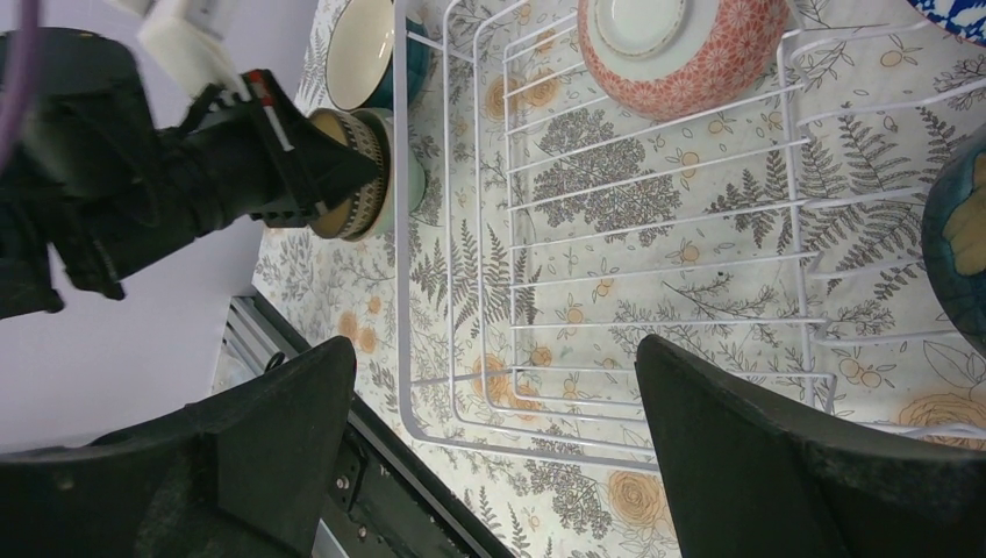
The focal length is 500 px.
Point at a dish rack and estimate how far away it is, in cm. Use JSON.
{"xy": [487, 435], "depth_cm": 42.1}
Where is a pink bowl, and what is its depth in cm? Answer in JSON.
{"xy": [672, 74], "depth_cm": 26.0}
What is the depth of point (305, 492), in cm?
11.2
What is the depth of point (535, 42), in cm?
40.6
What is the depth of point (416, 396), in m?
0.482
